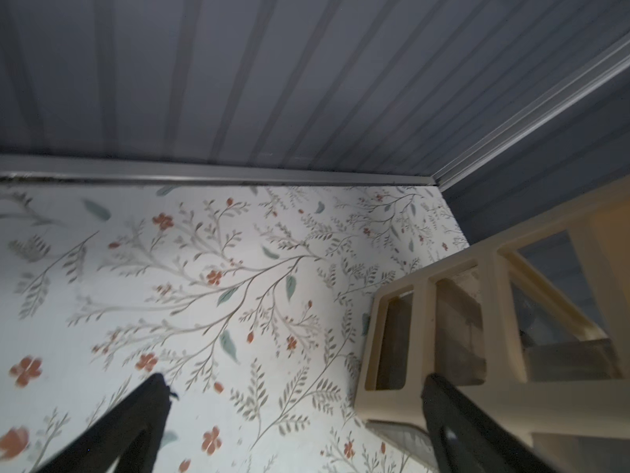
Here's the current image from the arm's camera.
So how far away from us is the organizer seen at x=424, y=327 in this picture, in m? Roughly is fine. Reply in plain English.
The depth of the organizer seen at x=424, y=327 is 0.28 m.

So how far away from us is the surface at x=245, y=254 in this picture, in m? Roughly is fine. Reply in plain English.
The depth of the surface at x=245, y=254 is 0.30 m.

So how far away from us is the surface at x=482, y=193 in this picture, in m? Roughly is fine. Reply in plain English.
The depth of the surface at x=482, y=193 is 0.65 m.

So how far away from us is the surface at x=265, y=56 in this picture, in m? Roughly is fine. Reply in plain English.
The depth of the surface at x=265, y=56 is 0.24 m.

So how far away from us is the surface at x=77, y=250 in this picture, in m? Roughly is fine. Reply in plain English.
The depth of the surface at x=77, y=250 is 0.21 m.

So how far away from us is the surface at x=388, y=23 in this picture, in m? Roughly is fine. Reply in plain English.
The depth of the surface at x=388, y=23 is 0.26 m.

